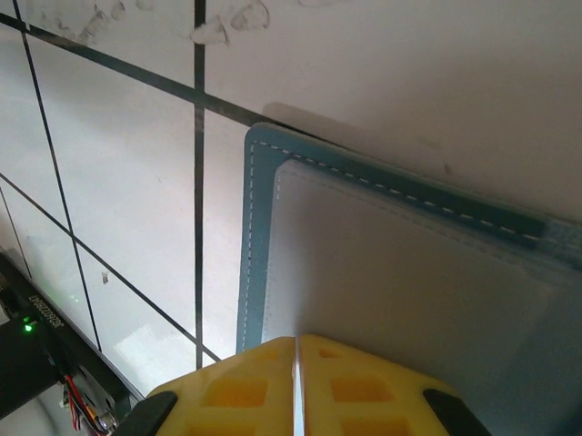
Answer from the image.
How far back from the lens is the spot at <213, 44> in millimetres? Roughly is fine. Leave out the unit.
83

Estimate the camera's range to the spot at <448, 294>. Measure in millimetres. Roughly is fine. Leave out the unit.
66

is the camera less than 100 millimetres away from the spot at <334, 193>
True or false?
true

I'd like the distance from the camera to the spot at <328, 209>. Measure in millimetres. Roughly is fine. Leave out the unit.
75

the depth at the spot at <355, 361> in millimetres? Roughly is fine. Leave out the unit.
73

Tell me the distance from the viewpoint to the spot at <274, 26>. Measure in millimetres. Roughly is fine. Leave out the unit.
72

Distance from the spot at <274, 26> to the spot at <355, 361> in millimetres? Roughly is fine. Leave out the unit.
70

